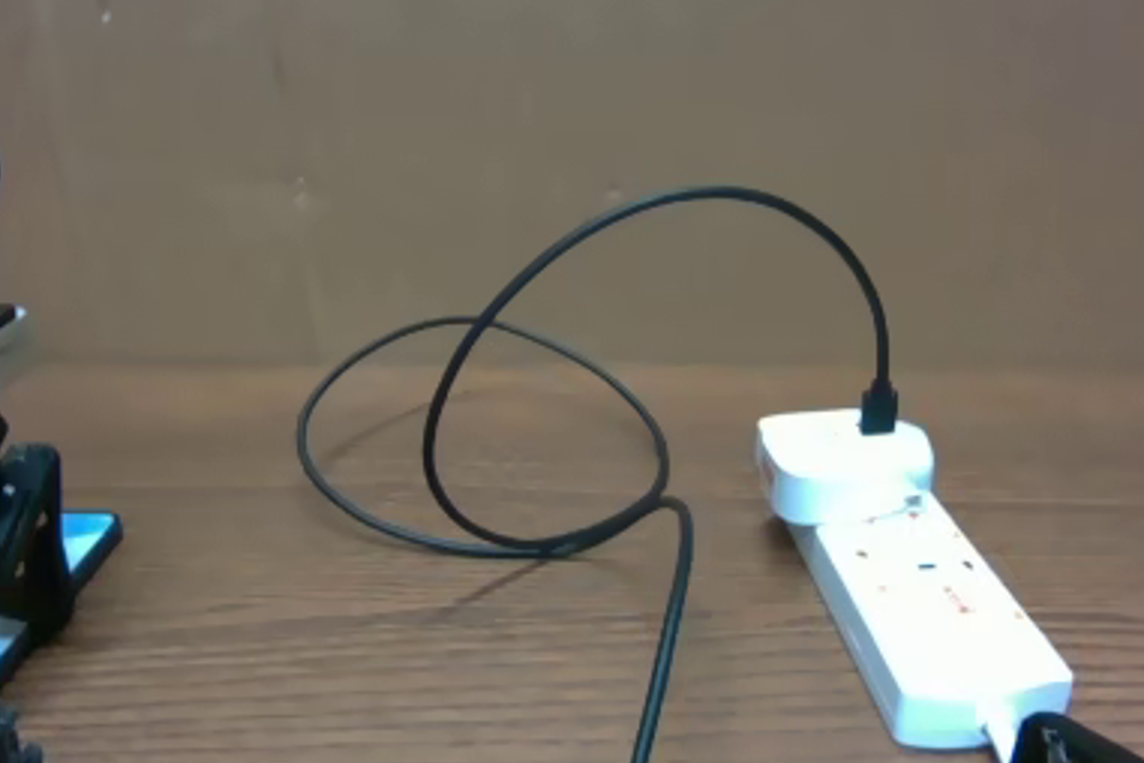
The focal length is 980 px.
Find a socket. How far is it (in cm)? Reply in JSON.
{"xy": [923, 587], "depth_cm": 37.3}
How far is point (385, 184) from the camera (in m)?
0.592
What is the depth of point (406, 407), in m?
0.584
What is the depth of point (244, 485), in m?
0.505
